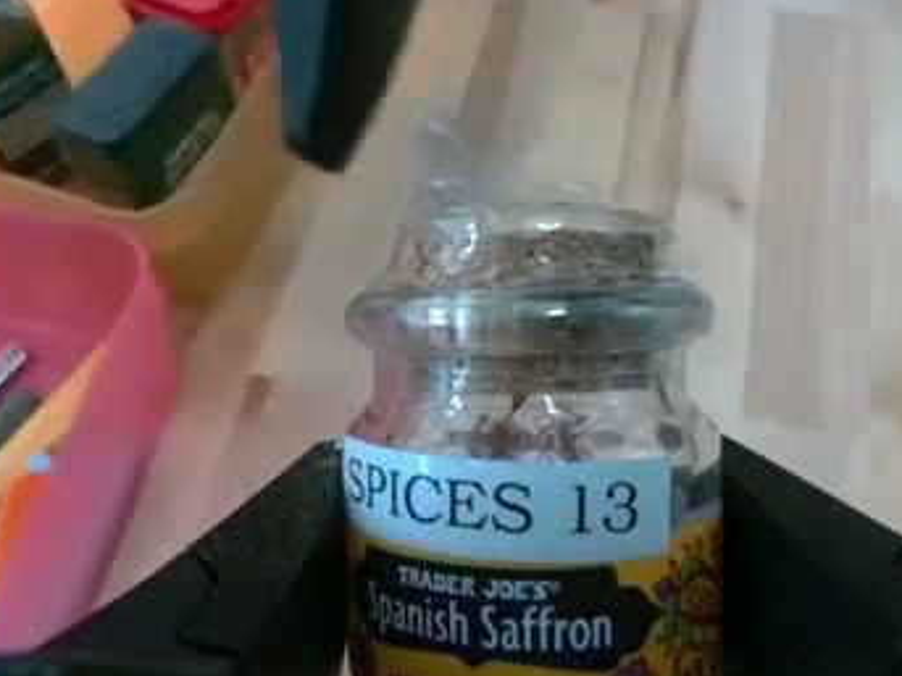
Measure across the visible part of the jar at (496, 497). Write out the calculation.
Actual span ≈ 3.7 cm
Opposite edges: (345, 497), (719, 497)
Apparent span = 719 - 345 = 374 px
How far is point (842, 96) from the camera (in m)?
0.374
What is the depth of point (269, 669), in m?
0.066
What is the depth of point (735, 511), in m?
0.087
